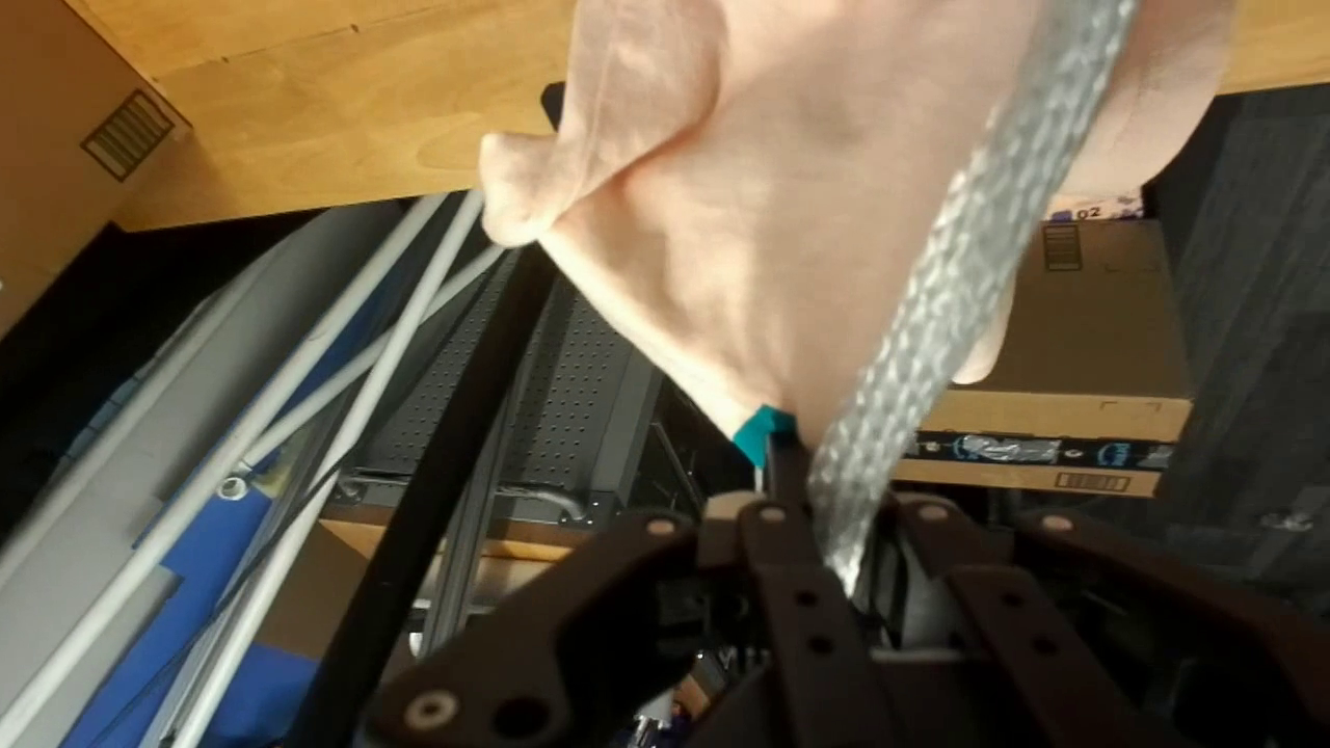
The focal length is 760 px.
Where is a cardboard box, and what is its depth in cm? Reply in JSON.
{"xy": [1068, 424], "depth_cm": 82.0}
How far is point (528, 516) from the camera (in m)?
1.133
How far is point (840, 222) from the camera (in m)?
0.166
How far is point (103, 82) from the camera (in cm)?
61.1
